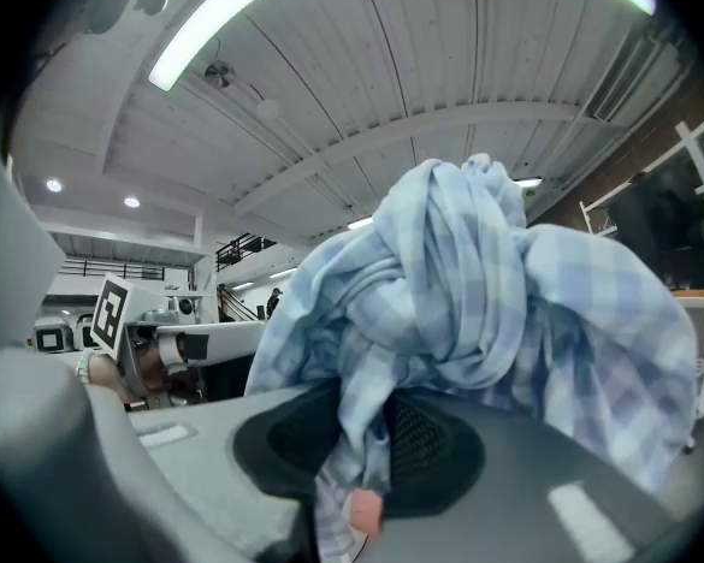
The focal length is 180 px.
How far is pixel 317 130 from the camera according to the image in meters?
1.697

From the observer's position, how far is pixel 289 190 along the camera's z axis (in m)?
2.633

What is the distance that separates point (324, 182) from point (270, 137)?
1079 mm

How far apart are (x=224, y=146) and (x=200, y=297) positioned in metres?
1.751

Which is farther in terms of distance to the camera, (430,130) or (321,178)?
(321,178)

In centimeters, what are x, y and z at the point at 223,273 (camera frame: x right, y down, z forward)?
(-447.4, -30.6, 564.0)

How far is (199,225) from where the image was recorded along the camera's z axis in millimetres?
2045

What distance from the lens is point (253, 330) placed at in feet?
0.438

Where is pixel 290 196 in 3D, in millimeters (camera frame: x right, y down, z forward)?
(-1011, -1392, 2784)

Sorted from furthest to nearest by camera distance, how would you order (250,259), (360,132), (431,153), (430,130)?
(250,259)
(431,153)
(360,132)
(430,130)

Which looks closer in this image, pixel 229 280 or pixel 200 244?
pixel 200 244

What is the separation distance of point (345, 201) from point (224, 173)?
2.006 m

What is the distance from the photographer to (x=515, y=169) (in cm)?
228.4

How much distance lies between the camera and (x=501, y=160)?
2.156 metres

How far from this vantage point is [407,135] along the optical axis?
1.648 m

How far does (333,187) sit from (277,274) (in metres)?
3.583

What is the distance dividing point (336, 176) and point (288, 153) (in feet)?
2.601

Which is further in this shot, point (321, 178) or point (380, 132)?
point (321, 178)

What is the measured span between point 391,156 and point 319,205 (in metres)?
1.520

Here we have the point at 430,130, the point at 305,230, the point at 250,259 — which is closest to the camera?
the point at 430,130

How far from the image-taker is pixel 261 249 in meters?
5.235

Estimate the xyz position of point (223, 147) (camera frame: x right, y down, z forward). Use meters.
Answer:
(-1.467, -1.523, 1.569)

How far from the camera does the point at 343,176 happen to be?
2.535 meters
